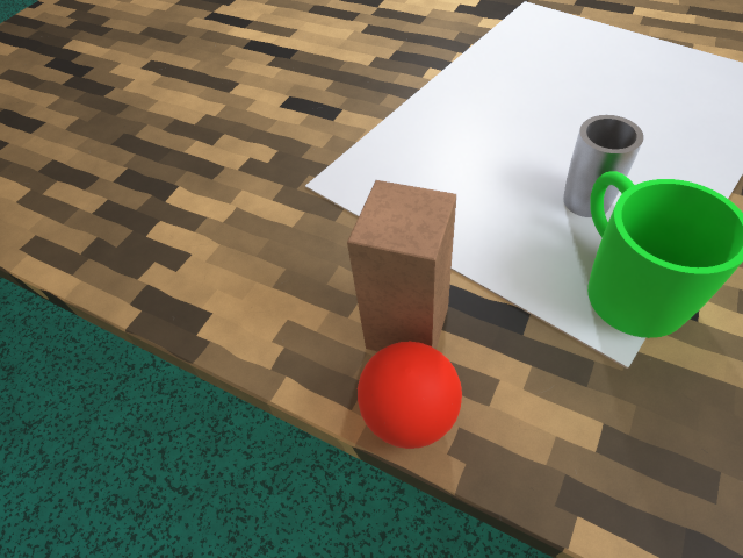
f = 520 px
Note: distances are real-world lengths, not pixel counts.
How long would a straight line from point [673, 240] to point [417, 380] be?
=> 23 cm
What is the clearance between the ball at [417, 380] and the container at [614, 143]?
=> 20 cm
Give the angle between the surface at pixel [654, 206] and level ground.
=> 89 degrees
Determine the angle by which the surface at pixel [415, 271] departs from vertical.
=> 0 degrees
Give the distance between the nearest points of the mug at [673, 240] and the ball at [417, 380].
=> 13 cm
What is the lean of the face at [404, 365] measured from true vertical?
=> 82 degrees
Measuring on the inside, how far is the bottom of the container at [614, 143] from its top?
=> 7 cm
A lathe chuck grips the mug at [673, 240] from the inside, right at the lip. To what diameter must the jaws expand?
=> 7 cm
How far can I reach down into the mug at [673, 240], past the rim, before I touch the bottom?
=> 8 cm
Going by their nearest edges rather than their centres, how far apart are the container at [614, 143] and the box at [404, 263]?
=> 15 cm
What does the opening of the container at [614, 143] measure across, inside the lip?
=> 4 cm
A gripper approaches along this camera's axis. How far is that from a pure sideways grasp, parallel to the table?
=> 54 degrees
